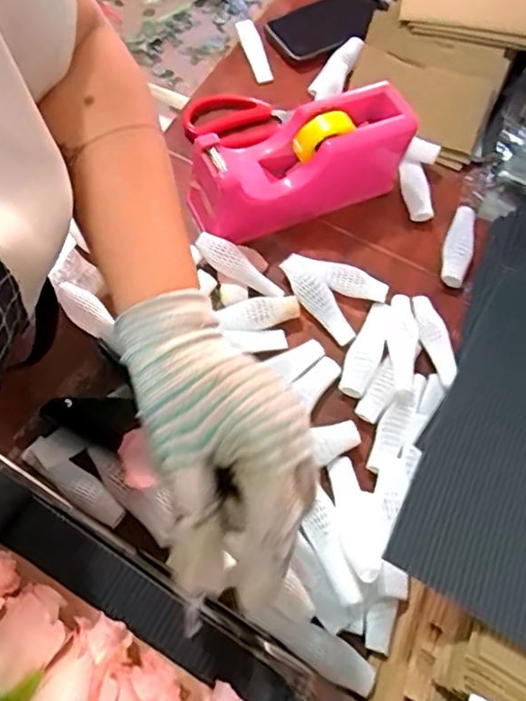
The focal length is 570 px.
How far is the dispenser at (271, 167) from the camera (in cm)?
53.3
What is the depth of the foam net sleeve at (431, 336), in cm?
48.3
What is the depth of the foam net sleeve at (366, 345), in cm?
48.4
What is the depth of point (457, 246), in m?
0.528
